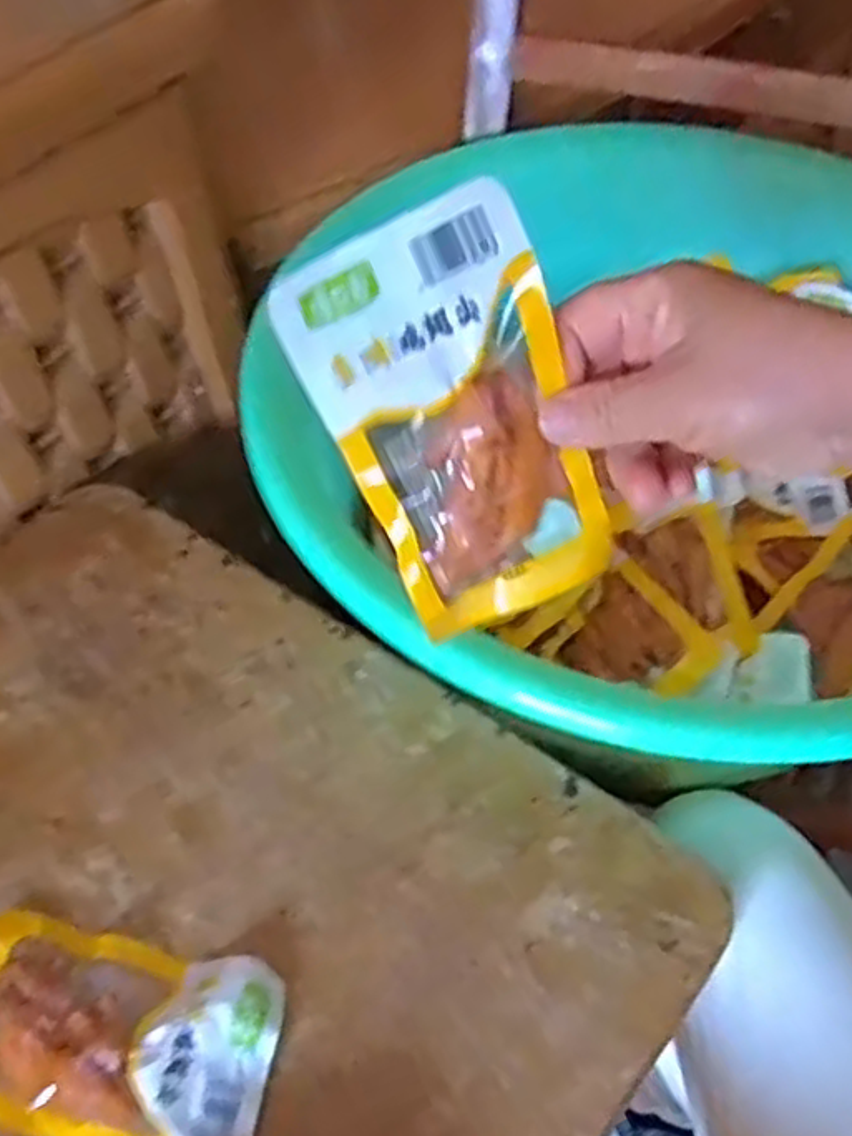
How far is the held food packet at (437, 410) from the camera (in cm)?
34.1
